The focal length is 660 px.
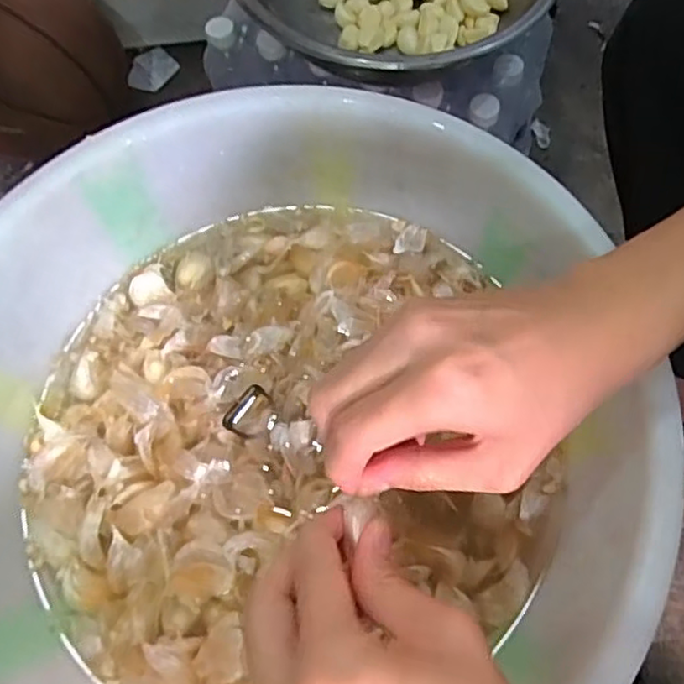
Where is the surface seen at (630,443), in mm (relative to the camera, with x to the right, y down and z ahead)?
(149, 52, 331)

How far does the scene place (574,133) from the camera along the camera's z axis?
0.889 meters

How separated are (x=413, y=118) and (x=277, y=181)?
107 millimetres

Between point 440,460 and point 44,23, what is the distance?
72.5 centimetres

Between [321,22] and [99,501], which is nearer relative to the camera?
[99,501]

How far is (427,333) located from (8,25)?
716 millimetres

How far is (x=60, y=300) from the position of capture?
17.09 inches

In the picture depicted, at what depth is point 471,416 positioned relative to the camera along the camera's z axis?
234 mm

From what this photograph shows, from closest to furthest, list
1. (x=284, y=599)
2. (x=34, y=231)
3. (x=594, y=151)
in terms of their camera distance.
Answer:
(x=284, y=599) → (x=34, y=231) → (x=594, y=151)

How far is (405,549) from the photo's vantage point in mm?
386

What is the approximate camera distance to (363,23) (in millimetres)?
683

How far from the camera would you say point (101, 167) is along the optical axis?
0.400 metres

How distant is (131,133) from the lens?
39.7 cm

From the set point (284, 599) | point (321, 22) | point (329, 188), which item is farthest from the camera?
point (321, 22)

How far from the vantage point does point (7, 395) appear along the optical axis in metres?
0.414

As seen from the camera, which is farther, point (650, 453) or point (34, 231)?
point (34, 231)

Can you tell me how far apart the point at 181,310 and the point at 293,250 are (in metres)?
0.085

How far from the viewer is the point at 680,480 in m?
0.298

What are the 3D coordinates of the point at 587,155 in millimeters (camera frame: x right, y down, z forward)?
(348, -263, 878)

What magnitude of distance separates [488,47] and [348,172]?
0.757 feet

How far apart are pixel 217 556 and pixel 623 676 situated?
0.219m

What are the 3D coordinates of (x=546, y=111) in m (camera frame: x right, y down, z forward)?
(0.293, -0.330, 0.889)

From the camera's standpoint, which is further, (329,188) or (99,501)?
(329,188)
